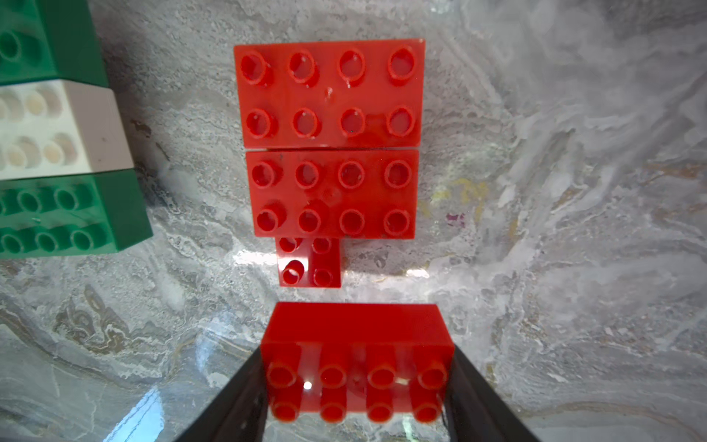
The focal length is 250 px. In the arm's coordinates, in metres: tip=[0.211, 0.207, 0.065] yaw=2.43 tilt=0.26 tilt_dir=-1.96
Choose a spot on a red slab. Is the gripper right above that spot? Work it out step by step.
Red slab: at (308, 256)
Going straight down, the gripper lands at: (355, 358)
Gap right in the image ≈ -0.026 m
Gap up in the image ≈ 0.027 m
Image right, in the arm's axes = (cos(yaw), sin(yaw)) = (cos(2.43), sin(2.43)) = (-0.757, 0.653)
Image up, in the arm's axes = (-sin(yaw), cos(yaw)) = (-0.653, -0.757)
Move = gap right × image right + gap up × image up = -0.026 × (-0.757, 0.653) + 0.027 × (-0.653, -0.757) = (0.002, -0.037) m
New position = tip + move = (0.211, 0.207) + (0.002, -0.037) = (0.213, 0.170) m
Distance to move = √(0.002² + (-0.037)²) = 0.037 m
Lined up (within 0.02 m)? 0.037 ≥ 0.02, so no
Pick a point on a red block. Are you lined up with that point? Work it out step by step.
Red block: at (325, 94)
Going straight down, the gripper lands at: (355, 358)
Gap right in the image ≈ -0.011 m
Gap up in the image ≈ 0.089 m
Image right, in the arm's axes = (cos(yaw), sin(yaw)) = (cos(2.43), sin(2.43)) = (-0.757, 0.653)
Image up, in the arm's axes = (-sin(yaw), cos(yaw)) = (-0.653, -0.757)
Move = gap right × image right + gap up × image up = -0.011 × (-0.757, 0.653) + 0.089 × (-0.653, -0.757) = (-0.050, -0.075) m
New position = tip + move = (0.211, 0.207) + (-0.050, -0.075) = (0.161, 0.132) m
Distance to move = √((-0.050)² + (-0.075)²) = 0.090 m
Lined up (within 0.02 m)? 0.090 ≥ 0.02, so no
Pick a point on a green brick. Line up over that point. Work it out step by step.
Green brick: at (72, 214)
Going straight down, the gripper lands at: (355, 358)
Gap right in the image ≈ -0.118 m
Gap up in the image ≈ 0.048 m
Image right, in the arm's axes = (cos(yaw), sin(yaw)) = (cos(2.43), sin(2.43)) = (-0.757, 0.653)
Image up, in the arm's axes = (-sin(yaw), cos(yaw)) = (-0.653, -0.757)
Move = gap right × image right + gap up × image up = -0.118 × (-0.757, 0.653) + 0.048 × (-0.653, -0.757) = (0.058, -0.113) m
New position = tip + move = (0.211, 0.207) + (0.058, -0.113) = (0.269, 0.094) m
Distance to move = √(0.058² + (-0.113)²) = 0.127 m
Already lined up (within 0.02 m)? 0.127 ≥ 0.02, so no
